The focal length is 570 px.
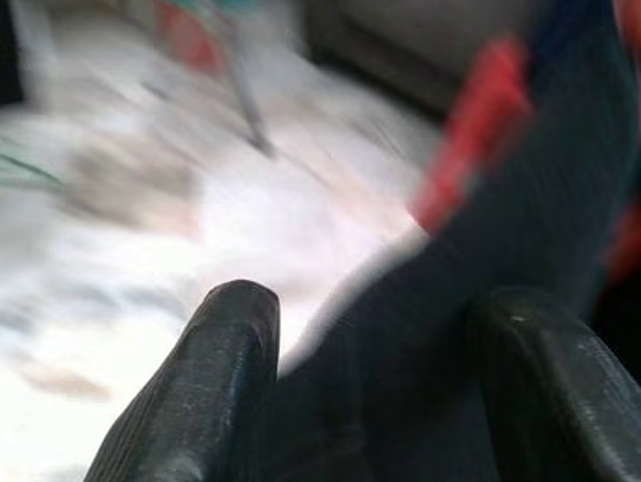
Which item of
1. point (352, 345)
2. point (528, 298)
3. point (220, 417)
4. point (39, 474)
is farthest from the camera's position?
point (39, 474)

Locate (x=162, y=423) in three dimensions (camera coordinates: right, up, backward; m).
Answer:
(-0.017, -0.019, -0.058)

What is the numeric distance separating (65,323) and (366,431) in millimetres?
934

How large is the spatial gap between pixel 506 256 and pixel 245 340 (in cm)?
4.8

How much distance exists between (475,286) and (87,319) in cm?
95.1

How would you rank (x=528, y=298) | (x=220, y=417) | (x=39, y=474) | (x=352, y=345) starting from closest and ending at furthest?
(x=220, y=417), (x=528, y=298), (x=352, y=345), (x=39, y=474)

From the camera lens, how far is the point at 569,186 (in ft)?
0.305

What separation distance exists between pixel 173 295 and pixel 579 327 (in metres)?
0.973

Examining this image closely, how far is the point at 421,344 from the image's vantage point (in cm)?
9.8

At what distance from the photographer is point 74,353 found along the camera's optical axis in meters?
0.896

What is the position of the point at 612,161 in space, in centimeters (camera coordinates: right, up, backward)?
(4.8, 1.3, -9.1)

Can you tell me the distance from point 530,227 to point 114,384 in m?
0.889

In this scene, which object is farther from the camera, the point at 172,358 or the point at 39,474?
the point at 39,474

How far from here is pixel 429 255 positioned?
100mm

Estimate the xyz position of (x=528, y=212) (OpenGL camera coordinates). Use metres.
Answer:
(0.036, 0.005, -0.095)

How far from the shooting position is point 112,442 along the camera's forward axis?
0.198 feet

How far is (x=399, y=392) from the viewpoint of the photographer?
0.334 feet

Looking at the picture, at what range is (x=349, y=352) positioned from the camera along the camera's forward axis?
104mm

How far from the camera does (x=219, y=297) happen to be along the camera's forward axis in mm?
86

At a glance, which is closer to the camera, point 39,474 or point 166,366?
point 166,366

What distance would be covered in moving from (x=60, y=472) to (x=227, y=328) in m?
0.860

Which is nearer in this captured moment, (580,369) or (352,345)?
(580,369)

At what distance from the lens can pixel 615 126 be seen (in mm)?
89
